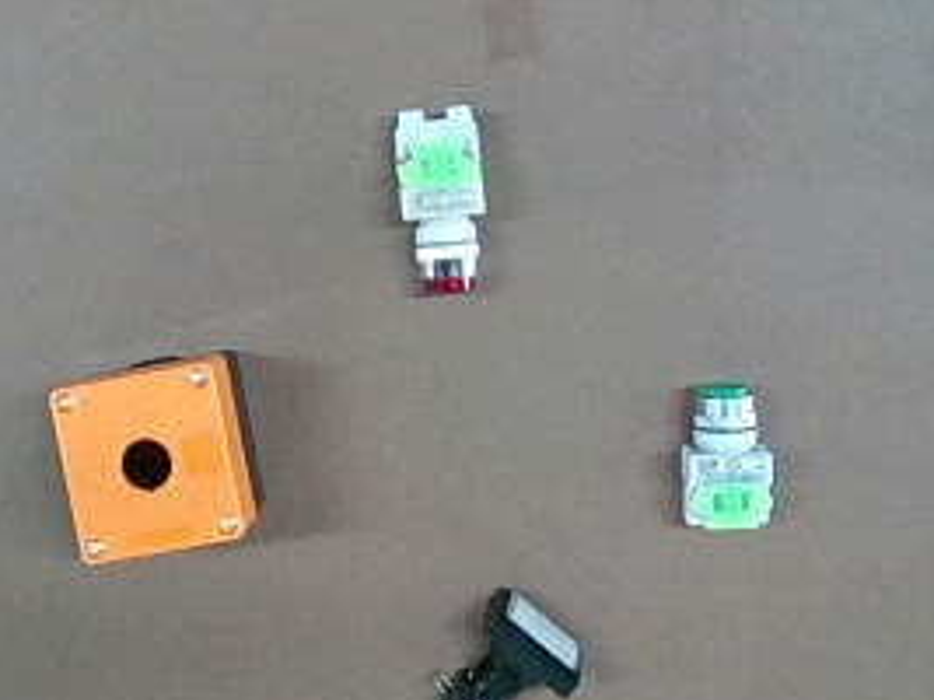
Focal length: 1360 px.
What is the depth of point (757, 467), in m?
0.612
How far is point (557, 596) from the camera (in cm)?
64.0
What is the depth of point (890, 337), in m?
0.630
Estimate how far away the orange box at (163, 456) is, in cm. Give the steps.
Actual span ≈ 8.0 cm
Endpoints: (64, 473), (251, 442)
Span in the image = √((251 − 64)² + (473 − 442)²) = 190 px
Depth = focal length × actual span ÷ span in the image = 1360 × 8.0 ÷ 190 = 57.3 cm
